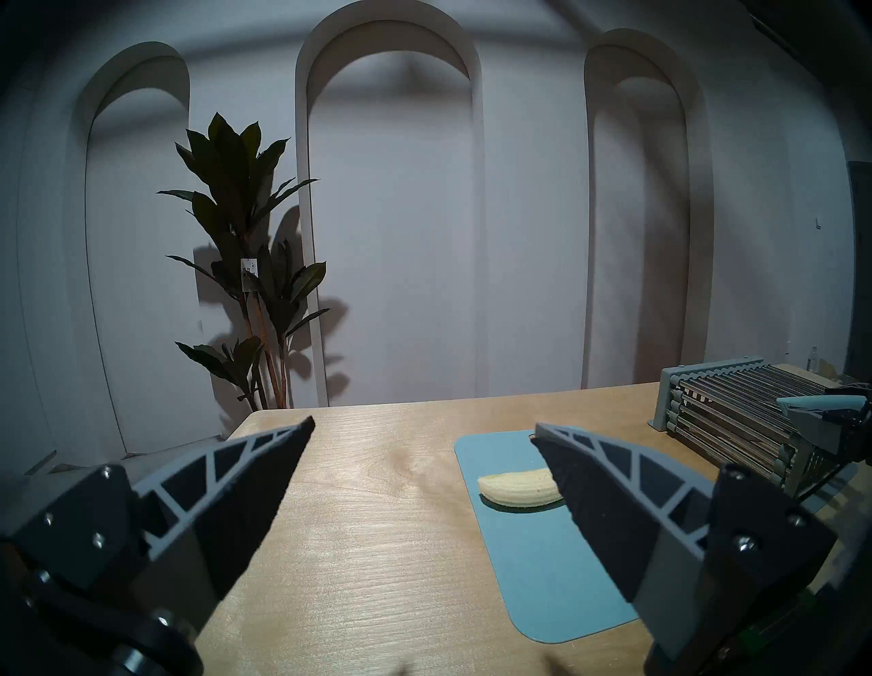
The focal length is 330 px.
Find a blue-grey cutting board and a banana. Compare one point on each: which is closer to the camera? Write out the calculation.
Blue-grey cutting board: pixel (558, 592), depth: about 22.0 cm
Banana: pixel (513, 489), depth: about 31.0 cm
Compare the depths: 22.0 < 31.0
Answer: blue-grey cutting board
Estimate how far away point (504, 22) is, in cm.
126.2
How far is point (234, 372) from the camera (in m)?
1.194
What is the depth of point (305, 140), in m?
1.415
